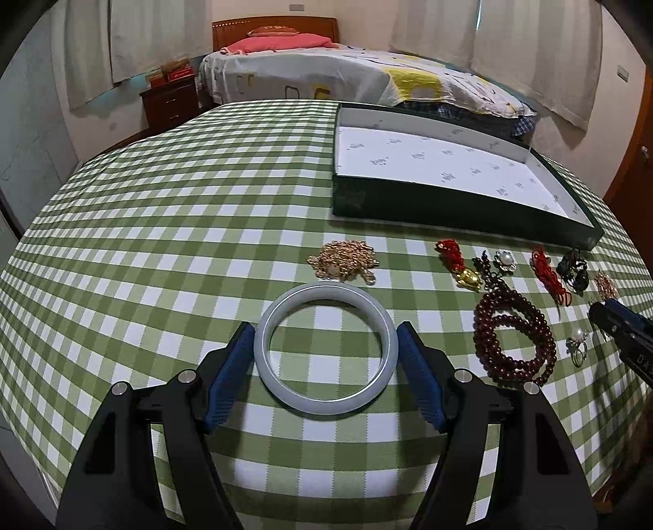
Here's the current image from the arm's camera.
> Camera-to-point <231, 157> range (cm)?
Estimated at 24.7 cm.
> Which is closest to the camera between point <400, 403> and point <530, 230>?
Point <400, 403> sits closer.
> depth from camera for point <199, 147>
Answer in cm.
Somewhere near 27.2 cm.
